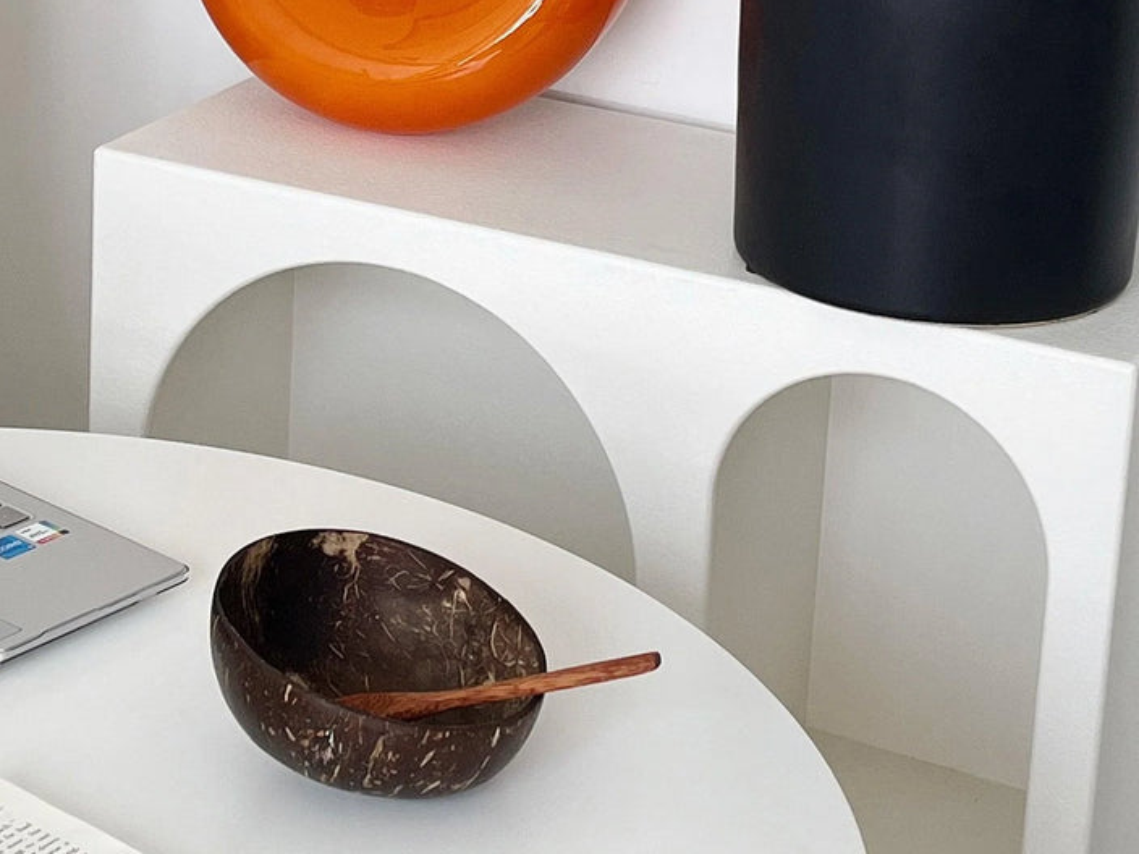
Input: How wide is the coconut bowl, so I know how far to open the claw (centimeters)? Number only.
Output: 15
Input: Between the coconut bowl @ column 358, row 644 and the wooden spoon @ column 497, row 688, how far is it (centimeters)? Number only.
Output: 10
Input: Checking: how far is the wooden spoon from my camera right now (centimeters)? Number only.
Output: 138
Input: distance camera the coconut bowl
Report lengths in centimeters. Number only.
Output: 147
